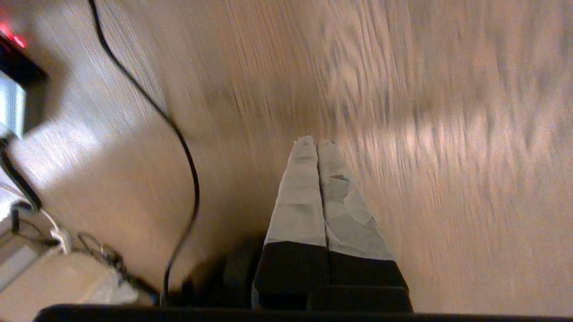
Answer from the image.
What's the length of the vector from the surface at <204, 245> to the surface at <555, 44>? (in cm) Tell me briefly.
Answer:
Somewhere around 77.5cm.
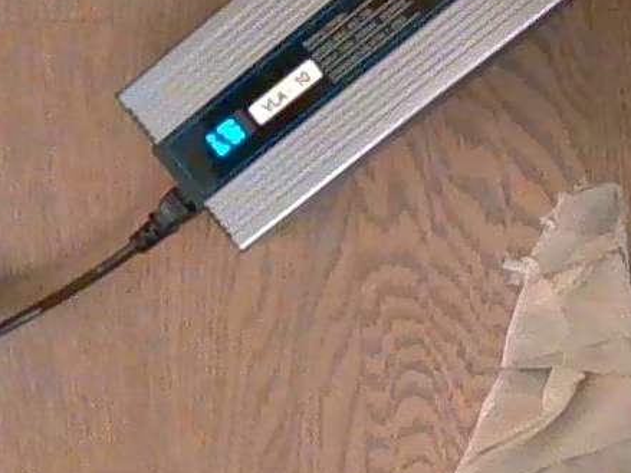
What's the length of the vector from the surface at <486, 92> to the surface at <533, 13>? (in cm) Tell me briefly.
Answer:
Somewhere around 6.8cm.
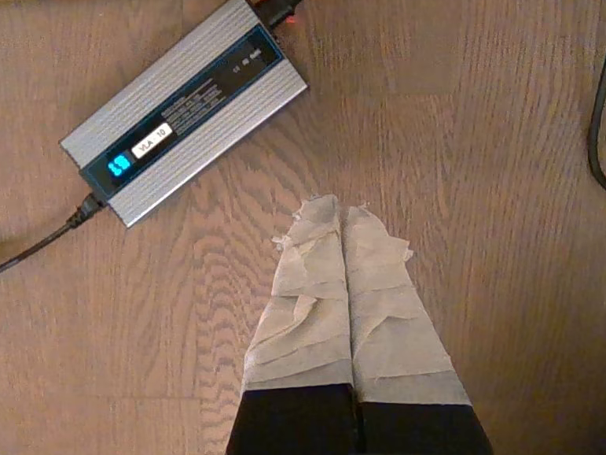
What's the length of the vector from the surface at <241, 117> to the surface at <214, 120>? (in cm) Tell me briefly.
Answer:
Somewhere around 2.5cm.
